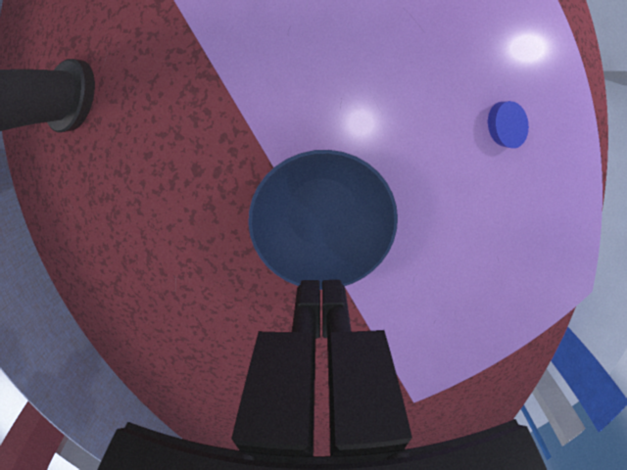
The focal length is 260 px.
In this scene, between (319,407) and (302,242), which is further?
(319,407)

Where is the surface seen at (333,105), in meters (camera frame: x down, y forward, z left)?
(-0.115, 0.215, -0.018)

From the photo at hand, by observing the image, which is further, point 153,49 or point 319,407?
point 319,407

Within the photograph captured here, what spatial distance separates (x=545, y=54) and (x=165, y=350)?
66.4 cm

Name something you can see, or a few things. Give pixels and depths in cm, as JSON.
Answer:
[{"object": "bowl", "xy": [322, 217], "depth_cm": 25.3}, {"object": "cap", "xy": [507, 124], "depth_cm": 20.1}]

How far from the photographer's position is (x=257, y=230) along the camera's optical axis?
0.23m

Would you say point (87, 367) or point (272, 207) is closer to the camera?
point (272, 207)

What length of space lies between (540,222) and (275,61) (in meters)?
0.36

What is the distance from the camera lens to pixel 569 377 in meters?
1.05

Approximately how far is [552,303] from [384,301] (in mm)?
335

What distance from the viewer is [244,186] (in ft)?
0.80

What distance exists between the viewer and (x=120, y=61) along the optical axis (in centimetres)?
18.4

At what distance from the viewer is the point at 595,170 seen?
8.84 inches

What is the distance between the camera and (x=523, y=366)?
0.39 m

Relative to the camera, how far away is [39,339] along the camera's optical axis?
0.784 ft

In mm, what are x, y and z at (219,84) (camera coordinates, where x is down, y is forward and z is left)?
(-138, 205, 86)

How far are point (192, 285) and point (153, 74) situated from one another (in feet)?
0.79

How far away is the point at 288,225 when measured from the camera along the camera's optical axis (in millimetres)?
254
